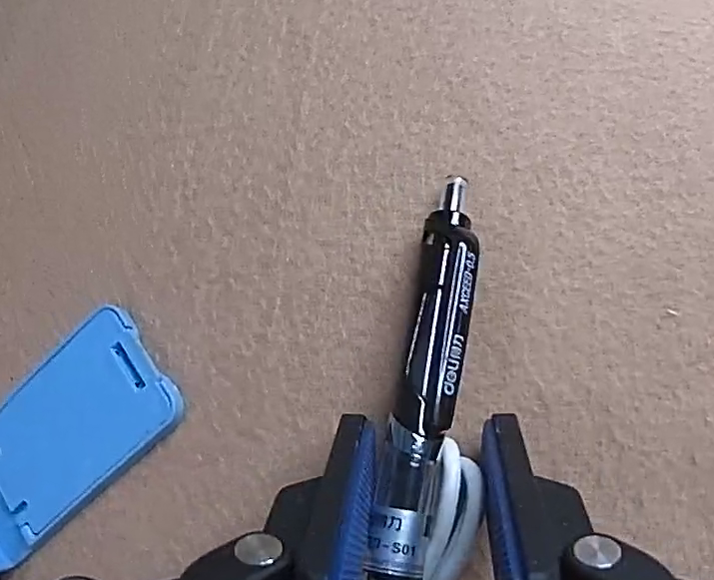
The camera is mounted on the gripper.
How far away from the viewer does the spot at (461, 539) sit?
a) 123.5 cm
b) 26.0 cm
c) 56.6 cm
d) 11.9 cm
d)

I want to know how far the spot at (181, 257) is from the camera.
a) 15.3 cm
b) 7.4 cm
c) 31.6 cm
a)

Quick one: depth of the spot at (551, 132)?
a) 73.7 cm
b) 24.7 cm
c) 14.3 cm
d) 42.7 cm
c)

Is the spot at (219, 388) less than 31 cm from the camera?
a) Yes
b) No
a)

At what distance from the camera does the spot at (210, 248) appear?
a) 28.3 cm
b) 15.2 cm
b)

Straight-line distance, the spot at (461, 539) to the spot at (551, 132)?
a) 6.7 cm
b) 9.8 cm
b)

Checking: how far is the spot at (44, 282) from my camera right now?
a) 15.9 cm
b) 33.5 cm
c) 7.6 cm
a)

